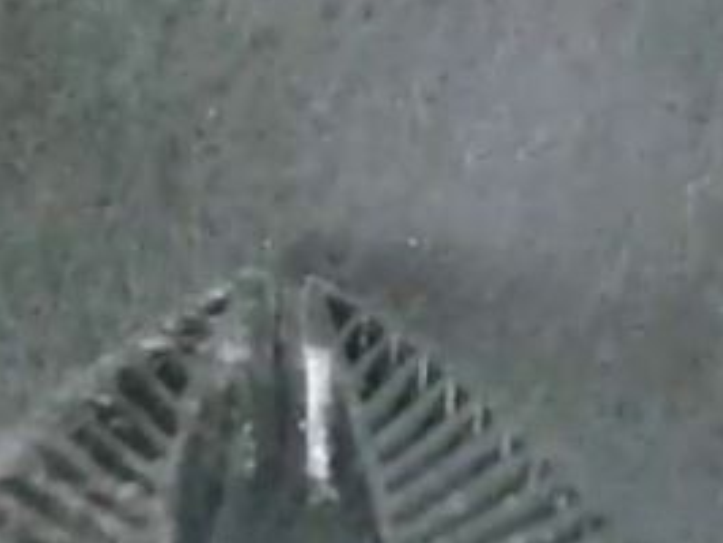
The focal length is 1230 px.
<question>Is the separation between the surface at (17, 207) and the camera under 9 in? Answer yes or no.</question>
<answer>Yes</answer>
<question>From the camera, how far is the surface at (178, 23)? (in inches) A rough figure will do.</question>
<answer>5 in</answer>
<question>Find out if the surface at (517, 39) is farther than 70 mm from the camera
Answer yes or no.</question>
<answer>Yes</answer>
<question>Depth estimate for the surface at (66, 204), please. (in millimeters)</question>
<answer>130 mm</answer>
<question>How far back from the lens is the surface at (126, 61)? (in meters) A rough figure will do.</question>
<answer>0.13 m</answer>
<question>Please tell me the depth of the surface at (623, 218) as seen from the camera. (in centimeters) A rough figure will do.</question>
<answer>15 cm</answer>
